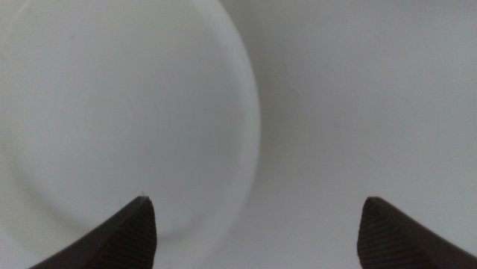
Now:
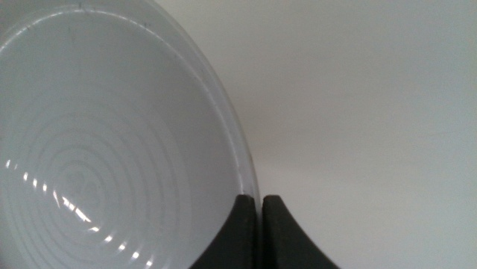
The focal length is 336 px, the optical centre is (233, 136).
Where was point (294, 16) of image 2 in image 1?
out of view
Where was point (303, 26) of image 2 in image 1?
out of view
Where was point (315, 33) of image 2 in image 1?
out of view
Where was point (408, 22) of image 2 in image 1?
out of view
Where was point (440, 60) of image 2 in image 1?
out of view
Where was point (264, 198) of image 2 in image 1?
on the gripper
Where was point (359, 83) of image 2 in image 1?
out of view
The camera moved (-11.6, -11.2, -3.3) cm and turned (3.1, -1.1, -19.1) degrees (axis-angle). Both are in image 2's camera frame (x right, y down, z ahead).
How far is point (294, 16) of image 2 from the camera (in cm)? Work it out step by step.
Match in image 1: out of view, so can't triangulate
Depth by eye ≈ 23.9 cm
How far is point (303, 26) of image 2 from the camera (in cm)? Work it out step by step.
Match in image 1: out of view, so can't triangulate
Depth by eye ≈ 23.7 cm
